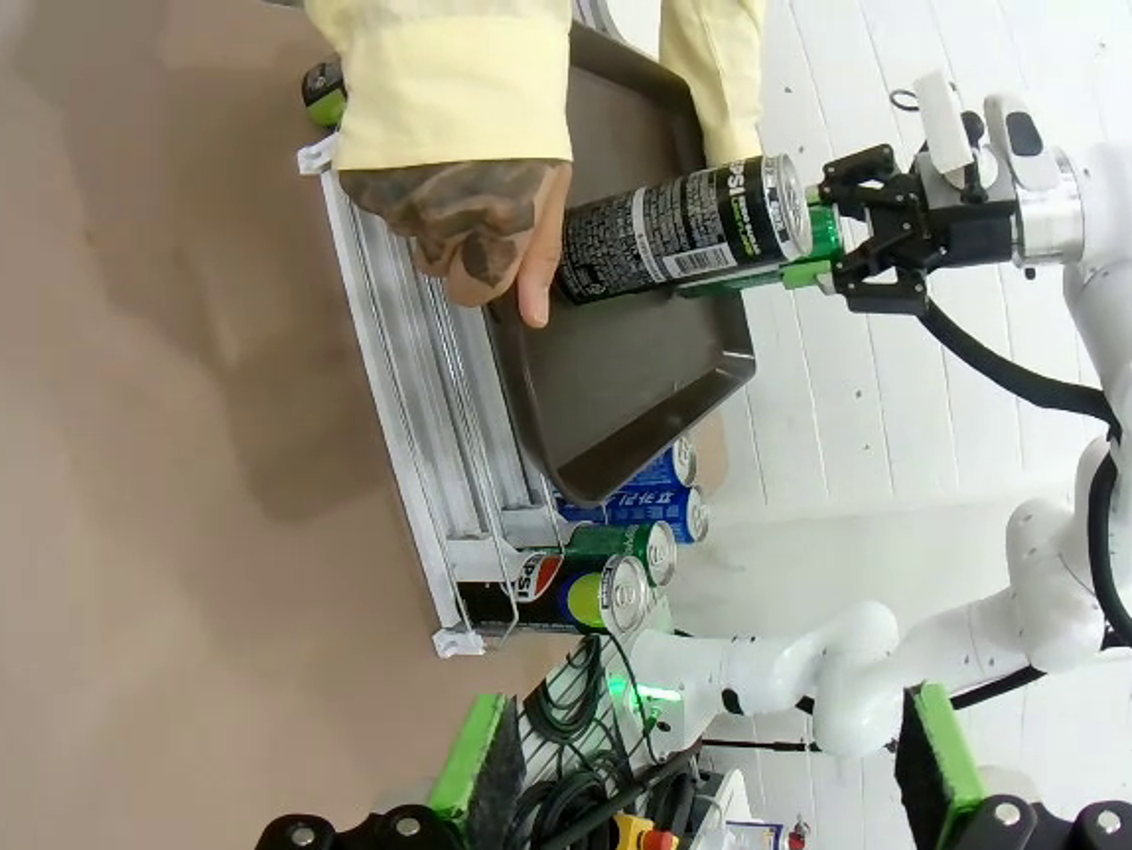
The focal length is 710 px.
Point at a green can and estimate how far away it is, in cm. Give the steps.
Position in the image: (647, 541)
Edge pixels: (580, 525), (675, 559)
Size in pixels = sqrt((675 - 580)^2 + (559 - 525)^2) = 101 px
Physical size ≈ 7.8 cm
Distance = focal length * physical size / size in pixels = 710 * 7.8 / 101 = 54.8 cm
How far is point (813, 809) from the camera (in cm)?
234.1
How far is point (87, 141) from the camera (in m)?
0.287
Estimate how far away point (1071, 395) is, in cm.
42.7
